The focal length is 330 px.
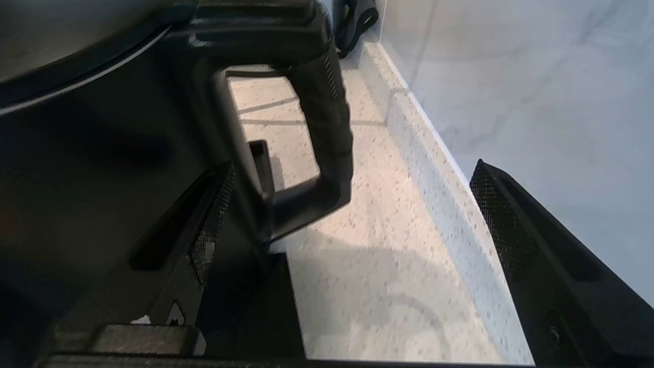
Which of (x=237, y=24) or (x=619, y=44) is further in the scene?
(x=619, y=44)

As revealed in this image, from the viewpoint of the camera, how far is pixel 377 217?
0.29 meters

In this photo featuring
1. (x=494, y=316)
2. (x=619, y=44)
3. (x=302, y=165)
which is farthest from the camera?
(x=302, y=165)

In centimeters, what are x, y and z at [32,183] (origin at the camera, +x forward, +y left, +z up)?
(10.3, 9.3, 0.1)

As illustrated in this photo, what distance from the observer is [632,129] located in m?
0.14

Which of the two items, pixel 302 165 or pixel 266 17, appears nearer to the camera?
pixel 266 17

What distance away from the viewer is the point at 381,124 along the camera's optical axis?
1.198 ft

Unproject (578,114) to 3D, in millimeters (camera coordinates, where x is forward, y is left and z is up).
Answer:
(157, -120, 35)

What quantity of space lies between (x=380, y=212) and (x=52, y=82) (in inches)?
9.72

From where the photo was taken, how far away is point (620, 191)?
0.14 metres

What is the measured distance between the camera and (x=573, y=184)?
0.541ft

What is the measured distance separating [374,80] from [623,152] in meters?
0.27

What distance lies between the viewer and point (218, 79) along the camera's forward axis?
126 millimetres

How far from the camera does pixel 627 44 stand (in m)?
0.13

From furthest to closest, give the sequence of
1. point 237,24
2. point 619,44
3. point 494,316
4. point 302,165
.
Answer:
point 302,165
point 494,316
point 619,44
point 237,24

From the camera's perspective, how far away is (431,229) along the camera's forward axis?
0.941 feet

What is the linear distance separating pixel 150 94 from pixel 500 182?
0.12 metres

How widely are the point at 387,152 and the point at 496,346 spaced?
0.638 ft

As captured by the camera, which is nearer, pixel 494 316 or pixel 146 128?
pixel 146 128

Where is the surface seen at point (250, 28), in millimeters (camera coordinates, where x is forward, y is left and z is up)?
(115, 28, 56)

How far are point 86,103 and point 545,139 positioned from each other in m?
0.21

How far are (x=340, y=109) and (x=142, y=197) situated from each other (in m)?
0.09

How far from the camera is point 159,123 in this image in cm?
11.7
